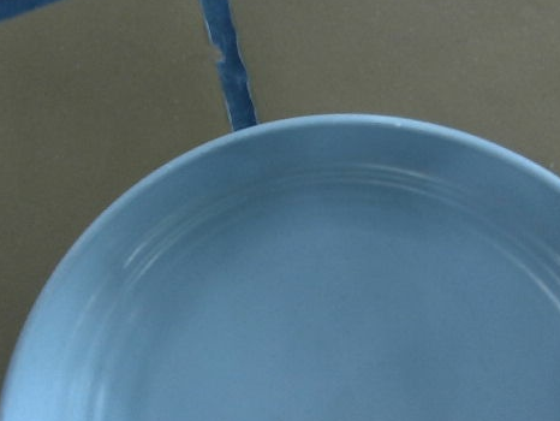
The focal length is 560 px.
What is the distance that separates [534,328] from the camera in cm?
16.2

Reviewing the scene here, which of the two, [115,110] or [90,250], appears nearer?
[90,250]

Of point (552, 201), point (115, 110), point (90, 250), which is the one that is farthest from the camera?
point (115, 110)

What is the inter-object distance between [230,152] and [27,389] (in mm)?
94

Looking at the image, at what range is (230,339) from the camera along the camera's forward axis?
17.9cm

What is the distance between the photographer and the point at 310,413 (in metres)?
0.173

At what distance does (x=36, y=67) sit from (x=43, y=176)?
0.132 feet

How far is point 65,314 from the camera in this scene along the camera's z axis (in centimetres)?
17.2

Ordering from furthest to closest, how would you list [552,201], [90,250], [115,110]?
1. [115,110]
2. [90,250]
3. [552,201]

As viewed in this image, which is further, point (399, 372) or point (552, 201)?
point (399, 372)

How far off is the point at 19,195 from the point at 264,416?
0.379 feet

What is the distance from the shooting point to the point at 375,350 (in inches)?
6.73

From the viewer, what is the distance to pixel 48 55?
0.203 metres

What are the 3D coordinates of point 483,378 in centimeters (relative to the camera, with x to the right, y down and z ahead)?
(6.0, 4.9, 16.5)

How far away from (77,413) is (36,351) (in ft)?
0.080

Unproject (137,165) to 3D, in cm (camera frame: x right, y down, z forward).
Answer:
(-5.0, -1.6, 19.4)

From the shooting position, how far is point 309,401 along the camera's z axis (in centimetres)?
17.4

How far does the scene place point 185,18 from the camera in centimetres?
19.4

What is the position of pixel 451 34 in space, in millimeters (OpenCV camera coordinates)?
(55, -57, 177)

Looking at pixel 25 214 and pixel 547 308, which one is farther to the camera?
pixel 25 214

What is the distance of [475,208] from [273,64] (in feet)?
0.266

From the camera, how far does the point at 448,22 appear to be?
0.178m

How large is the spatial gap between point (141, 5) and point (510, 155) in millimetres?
135
